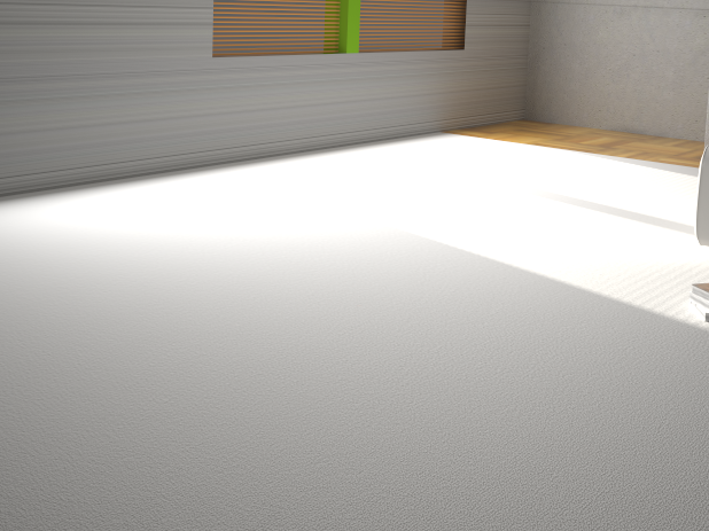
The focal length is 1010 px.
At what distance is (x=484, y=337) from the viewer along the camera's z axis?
335 cm

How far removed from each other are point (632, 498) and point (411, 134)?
18.8 feet

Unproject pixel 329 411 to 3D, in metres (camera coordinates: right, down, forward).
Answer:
(-0.06, 0.38, 2.76)

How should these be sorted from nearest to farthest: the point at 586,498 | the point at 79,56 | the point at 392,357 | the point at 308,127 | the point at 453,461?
the point at 586,498 → the point at 453,461 → the point at 392,357 → the point at 79,56 → the point at 308,127

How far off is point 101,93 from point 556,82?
185 inches

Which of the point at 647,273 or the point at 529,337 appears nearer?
the point at 529,337

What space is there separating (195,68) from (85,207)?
134 centimetres

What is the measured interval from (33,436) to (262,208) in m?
2.67

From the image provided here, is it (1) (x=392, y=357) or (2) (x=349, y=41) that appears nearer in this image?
(1) (x=392, y=357)

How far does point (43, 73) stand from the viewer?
5.24 meters

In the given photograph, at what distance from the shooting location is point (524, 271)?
4.14 m

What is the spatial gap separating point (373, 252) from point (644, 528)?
90.4 inches

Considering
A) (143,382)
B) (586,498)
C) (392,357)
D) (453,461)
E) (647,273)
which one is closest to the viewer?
(586,498)

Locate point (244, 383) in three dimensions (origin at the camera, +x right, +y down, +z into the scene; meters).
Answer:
(-0.30, 0.32, 2.93)

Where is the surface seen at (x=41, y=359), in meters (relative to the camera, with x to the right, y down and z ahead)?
(-0.90, 0.26, 3.08)

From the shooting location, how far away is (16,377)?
9.66 feet

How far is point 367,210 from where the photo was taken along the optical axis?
204 inches

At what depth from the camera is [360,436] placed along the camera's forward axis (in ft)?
8.59

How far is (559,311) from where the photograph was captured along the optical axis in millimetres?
3637

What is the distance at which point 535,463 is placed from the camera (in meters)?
2.49

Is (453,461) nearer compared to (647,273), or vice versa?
(453,461)

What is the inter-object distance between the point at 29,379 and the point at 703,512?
1.80 meters

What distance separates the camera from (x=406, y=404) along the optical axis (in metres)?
2.82
